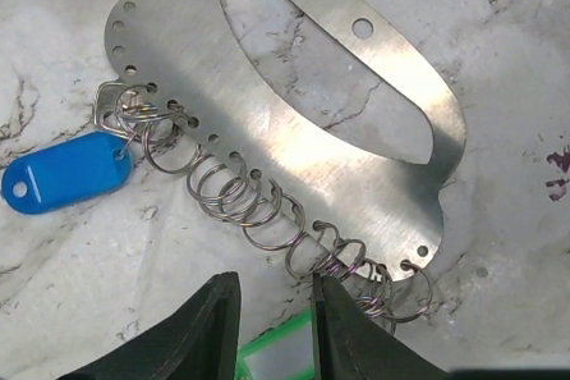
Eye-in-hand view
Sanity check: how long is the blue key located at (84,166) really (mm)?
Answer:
49 mm
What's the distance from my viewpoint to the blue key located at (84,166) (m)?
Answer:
0.182 m
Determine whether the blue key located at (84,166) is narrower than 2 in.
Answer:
yes
